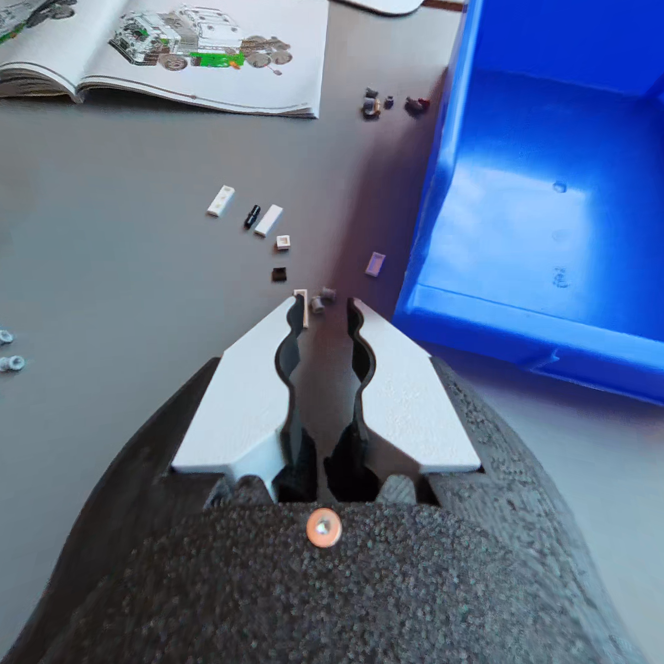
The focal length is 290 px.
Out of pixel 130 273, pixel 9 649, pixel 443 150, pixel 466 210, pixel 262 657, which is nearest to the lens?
pixel 262 657

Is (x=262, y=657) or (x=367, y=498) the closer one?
(x=262, y=657)

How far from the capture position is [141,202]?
7.63 inches

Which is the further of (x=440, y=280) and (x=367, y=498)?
(x=440, y=280)

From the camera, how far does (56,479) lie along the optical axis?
0.135 metres

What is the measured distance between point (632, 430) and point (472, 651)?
0.179 metres

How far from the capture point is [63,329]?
0.528ft

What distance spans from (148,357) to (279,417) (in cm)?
12.1

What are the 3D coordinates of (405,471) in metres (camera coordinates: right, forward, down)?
(0.016, 0.064, 0.031)

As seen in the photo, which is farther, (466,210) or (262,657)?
(466,210)

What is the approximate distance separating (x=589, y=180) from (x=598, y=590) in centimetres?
24.9

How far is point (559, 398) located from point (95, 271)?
0.915ft

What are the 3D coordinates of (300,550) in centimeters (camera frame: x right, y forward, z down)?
(-0.5, 4.7, 3.6)

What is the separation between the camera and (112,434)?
0.143 meters

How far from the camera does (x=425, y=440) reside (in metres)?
0.069

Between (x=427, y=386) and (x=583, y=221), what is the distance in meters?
0.206

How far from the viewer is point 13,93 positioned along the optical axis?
21.9 centimetres

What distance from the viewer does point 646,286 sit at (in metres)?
0.182

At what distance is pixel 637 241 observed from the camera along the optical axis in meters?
0.193

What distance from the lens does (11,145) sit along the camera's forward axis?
0.680 ft

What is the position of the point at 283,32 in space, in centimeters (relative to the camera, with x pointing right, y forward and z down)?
(-4.6, 26.5, -28.0)

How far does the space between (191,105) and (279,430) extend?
27.9cm

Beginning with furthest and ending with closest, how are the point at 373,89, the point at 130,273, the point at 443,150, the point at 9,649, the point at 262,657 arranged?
1. the point at 373,89
2. the point at 130,273
3. the point at 9,649
4. the point at 443,150
5. the point at 262,657
